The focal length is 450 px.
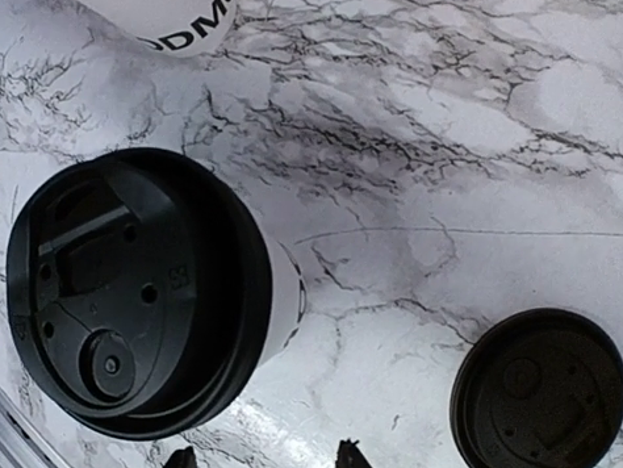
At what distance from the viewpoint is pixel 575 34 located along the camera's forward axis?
0.682ft

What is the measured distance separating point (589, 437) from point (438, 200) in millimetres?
133

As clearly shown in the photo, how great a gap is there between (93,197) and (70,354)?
44 mm

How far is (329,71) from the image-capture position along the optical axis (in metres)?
0.237

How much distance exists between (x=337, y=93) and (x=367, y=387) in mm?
150

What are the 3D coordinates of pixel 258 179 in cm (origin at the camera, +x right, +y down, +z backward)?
(-2.8, -2.9, -23.6)

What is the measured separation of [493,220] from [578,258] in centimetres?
4.8

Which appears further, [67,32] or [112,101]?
[67,32]

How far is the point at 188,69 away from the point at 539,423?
268 millimetres

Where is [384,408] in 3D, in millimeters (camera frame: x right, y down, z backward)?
(36, 83, -205)

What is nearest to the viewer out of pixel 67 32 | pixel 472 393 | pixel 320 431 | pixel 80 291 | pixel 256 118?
pixel 80 291

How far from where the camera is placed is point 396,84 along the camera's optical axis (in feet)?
0.745

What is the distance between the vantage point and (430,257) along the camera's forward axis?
211mm

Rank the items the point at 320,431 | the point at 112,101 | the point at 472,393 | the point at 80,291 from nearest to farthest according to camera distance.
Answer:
the point at 80,291 → the point at 472,393 → the point at 320,431 → the point at 112,101

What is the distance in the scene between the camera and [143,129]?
0.849ft

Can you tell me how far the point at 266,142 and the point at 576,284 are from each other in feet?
0.571

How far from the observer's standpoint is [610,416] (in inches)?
6.36

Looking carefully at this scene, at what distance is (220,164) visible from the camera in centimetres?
24.3

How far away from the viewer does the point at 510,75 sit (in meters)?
0.214

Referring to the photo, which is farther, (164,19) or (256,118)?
(256,118)

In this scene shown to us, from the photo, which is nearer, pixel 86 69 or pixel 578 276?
pixel 578 276

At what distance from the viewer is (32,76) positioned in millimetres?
295

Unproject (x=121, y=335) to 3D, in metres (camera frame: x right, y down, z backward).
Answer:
(-0.048, 0.026, -0.106)
